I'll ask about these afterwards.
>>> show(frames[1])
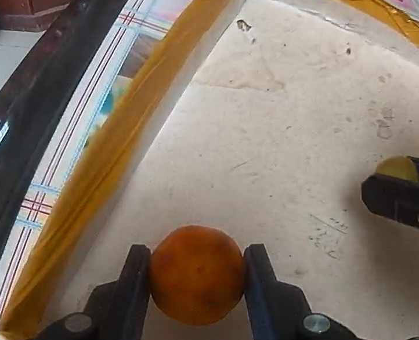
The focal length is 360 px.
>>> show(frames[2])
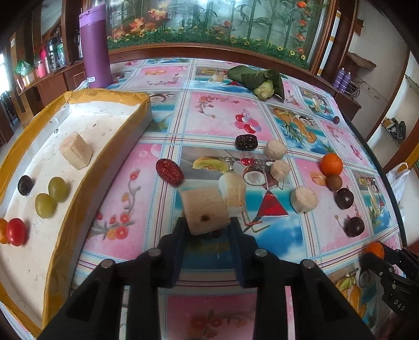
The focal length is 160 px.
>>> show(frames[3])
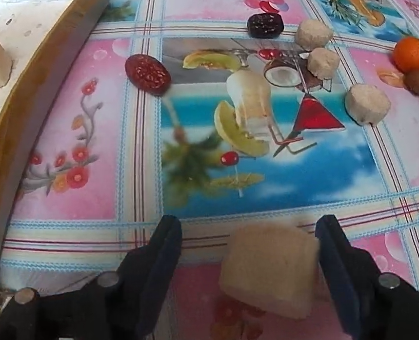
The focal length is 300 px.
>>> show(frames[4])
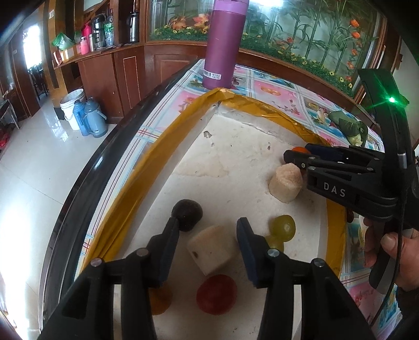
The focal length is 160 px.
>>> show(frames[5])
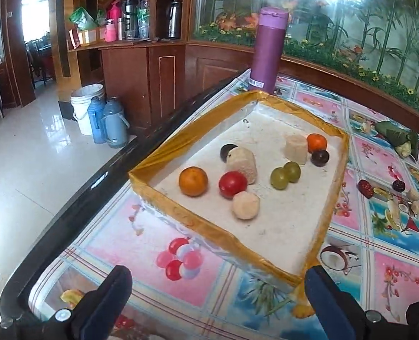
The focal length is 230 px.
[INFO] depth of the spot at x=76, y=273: 0.161m
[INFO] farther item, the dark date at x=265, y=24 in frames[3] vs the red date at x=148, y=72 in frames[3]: The dark date
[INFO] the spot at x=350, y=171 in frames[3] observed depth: 0.155m
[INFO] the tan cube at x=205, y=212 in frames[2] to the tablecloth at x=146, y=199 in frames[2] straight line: 0.065m
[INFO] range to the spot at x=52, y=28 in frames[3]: 0.129m
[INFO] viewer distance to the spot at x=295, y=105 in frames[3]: 0.173m
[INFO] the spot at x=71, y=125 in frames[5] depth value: 1.894m
